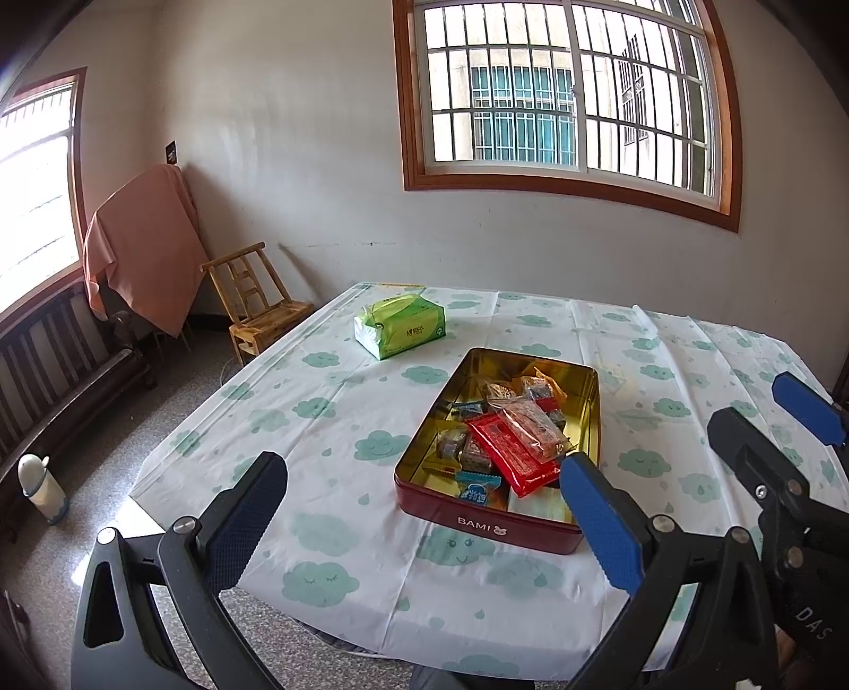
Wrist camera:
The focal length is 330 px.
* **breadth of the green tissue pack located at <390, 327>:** 9 cm.
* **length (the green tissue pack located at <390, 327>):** 15 cm.
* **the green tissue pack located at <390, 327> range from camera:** 52 cm.
